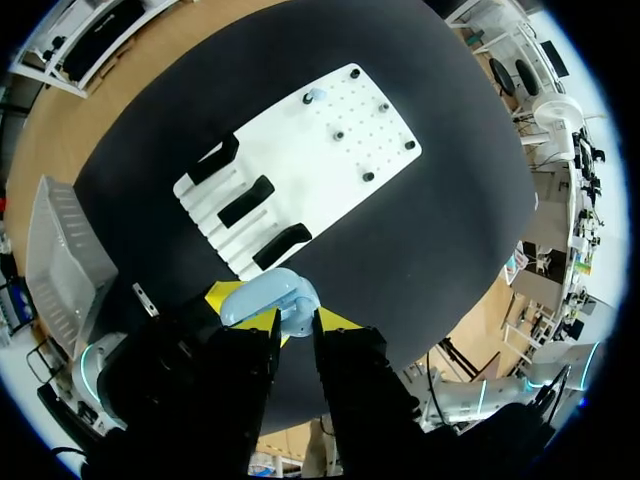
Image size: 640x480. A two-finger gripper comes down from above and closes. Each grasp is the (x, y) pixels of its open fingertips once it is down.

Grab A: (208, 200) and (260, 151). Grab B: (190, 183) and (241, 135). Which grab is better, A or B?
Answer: B

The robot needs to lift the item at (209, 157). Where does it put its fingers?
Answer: [[208, 148], [227, 176]]

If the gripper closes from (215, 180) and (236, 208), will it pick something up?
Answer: No

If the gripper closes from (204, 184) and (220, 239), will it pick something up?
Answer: No

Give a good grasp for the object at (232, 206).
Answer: [[236, 187], [259, 217]]

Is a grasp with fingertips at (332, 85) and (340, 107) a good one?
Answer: No

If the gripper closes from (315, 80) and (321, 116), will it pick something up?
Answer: Yes

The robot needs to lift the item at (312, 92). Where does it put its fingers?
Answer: [[310, 86], [315, 109]]

